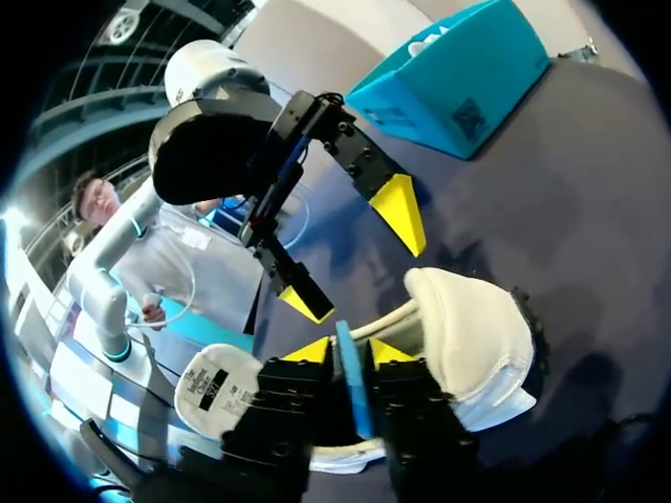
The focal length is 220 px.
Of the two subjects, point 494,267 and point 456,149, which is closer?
point 494,267

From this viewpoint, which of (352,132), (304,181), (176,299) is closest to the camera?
(352,132)

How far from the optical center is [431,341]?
64mm

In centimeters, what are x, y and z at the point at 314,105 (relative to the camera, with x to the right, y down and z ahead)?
(-1.9, -8.1, 9.6)

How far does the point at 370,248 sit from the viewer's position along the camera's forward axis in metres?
0.319

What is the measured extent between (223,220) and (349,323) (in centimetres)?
186.1

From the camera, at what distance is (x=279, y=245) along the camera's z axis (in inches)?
6.76

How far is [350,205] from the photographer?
0.450 m

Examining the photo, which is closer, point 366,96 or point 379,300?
point 379,300

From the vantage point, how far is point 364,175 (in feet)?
0.337

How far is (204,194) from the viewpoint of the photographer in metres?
0.121

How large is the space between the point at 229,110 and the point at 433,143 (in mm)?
284

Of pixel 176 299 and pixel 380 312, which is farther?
pixel 176 299

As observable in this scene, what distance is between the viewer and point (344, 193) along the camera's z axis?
51.6cm

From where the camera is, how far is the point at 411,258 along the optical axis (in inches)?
9.66

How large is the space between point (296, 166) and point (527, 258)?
0.190 meters

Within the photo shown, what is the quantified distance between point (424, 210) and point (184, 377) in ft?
0.976

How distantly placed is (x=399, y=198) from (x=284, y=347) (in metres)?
0.383

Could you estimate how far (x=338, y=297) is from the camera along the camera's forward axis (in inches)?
12.87

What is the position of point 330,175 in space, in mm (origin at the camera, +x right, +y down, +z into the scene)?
(-65, -276, 704)

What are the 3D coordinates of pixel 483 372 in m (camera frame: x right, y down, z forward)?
(0.047, 0.041, 0.060)

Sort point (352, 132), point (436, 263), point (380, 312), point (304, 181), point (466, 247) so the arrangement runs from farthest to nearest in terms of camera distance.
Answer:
point (304, 181), point (380, 312), point (436, 263), point (466, 247), point (352, 132)

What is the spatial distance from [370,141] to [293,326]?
1.234ft
